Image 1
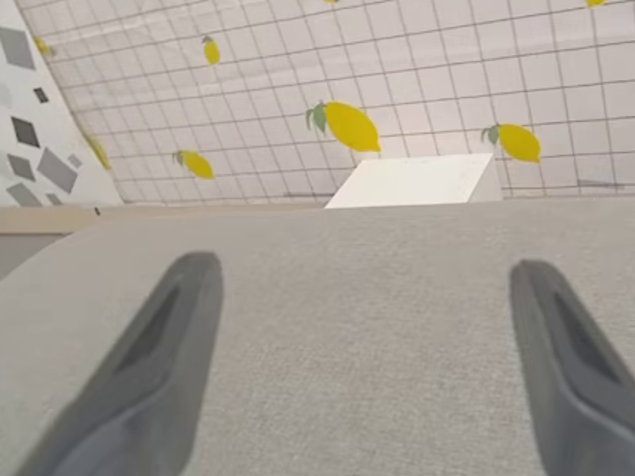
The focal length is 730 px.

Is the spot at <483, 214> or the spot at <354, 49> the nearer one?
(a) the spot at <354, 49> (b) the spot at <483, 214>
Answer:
b
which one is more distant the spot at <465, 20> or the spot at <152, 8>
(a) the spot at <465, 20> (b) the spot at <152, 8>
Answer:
b
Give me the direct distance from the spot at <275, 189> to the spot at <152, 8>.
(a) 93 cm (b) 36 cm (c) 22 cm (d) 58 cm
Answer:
b
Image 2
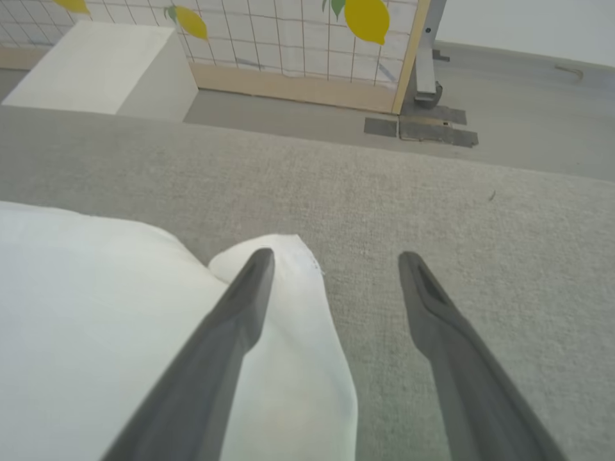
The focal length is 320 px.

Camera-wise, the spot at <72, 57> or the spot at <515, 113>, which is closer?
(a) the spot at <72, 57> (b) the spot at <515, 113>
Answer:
a
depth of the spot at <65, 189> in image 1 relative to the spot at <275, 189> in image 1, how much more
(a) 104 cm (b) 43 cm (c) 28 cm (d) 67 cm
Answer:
c
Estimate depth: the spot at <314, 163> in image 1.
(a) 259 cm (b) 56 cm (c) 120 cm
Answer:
c
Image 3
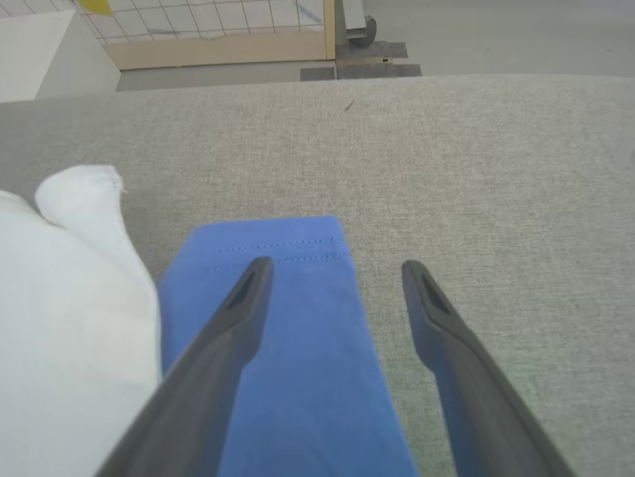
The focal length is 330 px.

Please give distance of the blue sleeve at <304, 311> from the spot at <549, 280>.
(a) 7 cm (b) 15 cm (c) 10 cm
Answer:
c
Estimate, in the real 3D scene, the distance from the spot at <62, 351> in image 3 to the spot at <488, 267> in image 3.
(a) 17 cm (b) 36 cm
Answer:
a
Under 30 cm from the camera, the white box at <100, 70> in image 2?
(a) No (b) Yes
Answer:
a
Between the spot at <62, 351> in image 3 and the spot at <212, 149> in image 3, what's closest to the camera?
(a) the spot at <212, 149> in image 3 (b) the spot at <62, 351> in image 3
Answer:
b
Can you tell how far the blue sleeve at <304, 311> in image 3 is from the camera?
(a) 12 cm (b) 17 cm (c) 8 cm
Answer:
a
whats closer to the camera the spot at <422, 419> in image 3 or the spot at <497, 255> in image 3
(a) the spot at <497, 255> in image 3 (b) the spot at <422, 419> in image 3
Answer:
b
